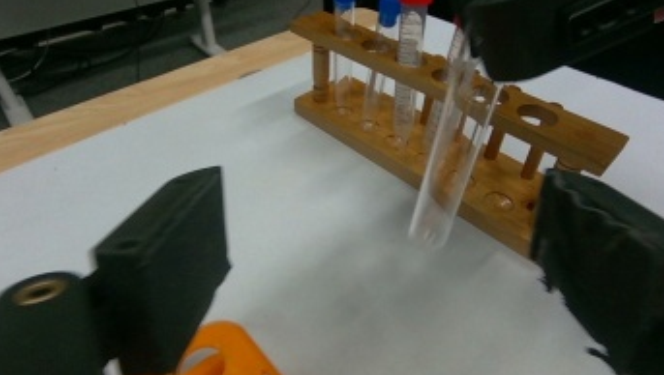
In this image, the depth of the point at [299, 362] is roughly 21.8 centimetres.
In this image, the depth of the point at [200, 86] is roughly 45.8 centimetres.
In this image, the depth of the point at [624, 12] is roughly 9.6 centimetres.
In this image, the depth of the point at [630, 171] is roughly 32.8 centimetres.
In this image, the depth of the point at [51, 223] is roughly 28.6 centimetres.
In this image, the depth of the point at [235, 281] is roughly 25.4 centimetres.
